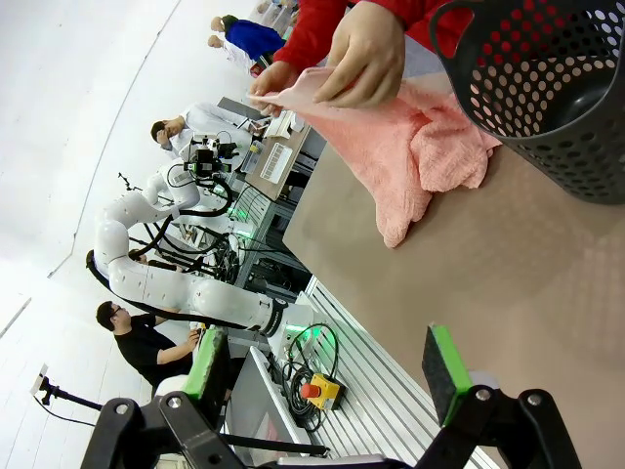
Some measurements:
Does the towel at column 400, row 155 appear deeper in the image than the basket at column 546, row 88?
yes
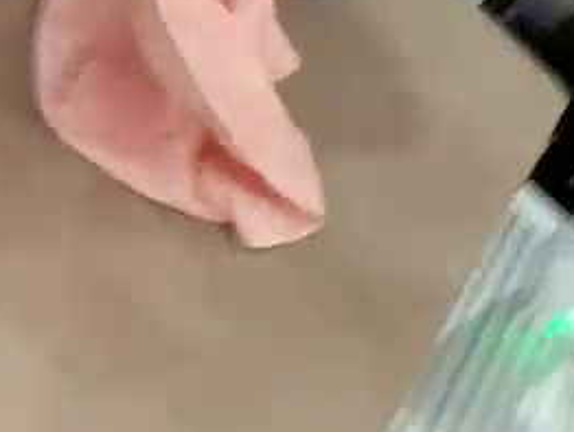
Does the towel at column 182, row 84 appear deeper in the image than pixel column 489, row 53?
no
